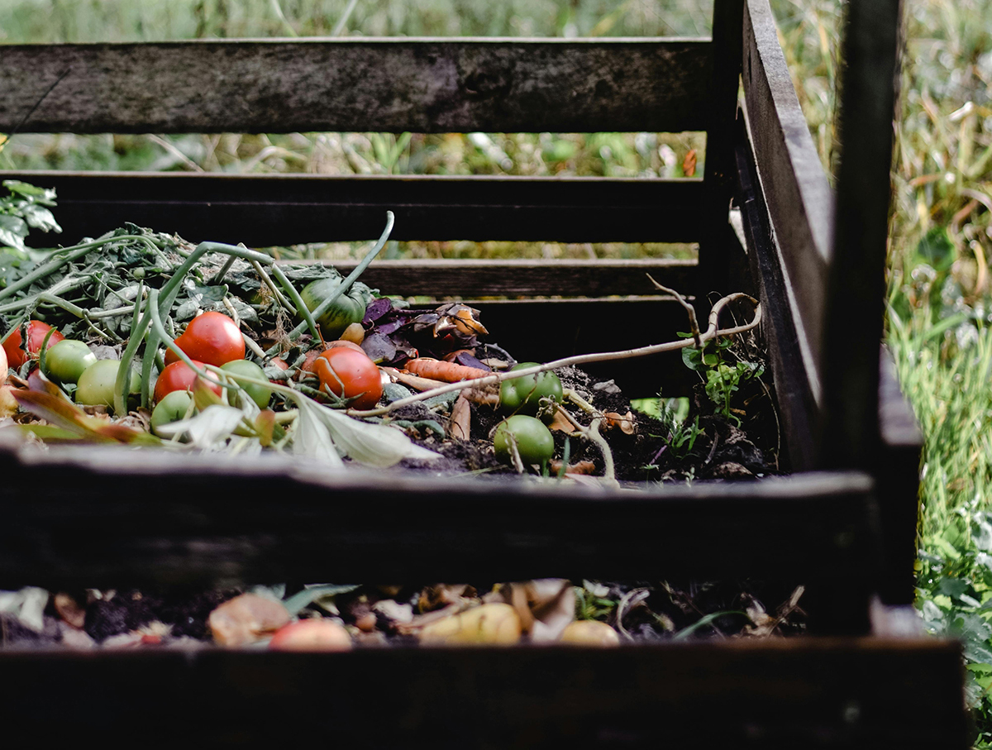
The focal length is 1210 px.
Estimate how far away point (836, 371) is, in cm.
75.6
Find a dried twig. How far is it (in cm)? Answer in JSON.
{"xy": [582, 357], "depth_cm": 101.7}
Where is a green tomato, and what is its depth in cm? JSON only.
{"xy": [337, 309], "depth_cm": 115.1}
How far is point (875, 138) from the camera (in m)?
0.739
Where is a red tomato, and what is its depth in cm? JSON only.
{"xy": [312, 636], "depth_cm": 80.7}
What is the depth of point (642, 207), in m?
1.472
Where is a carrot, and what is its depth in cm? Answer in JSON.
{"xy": [443, 370], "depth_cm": 114.6}
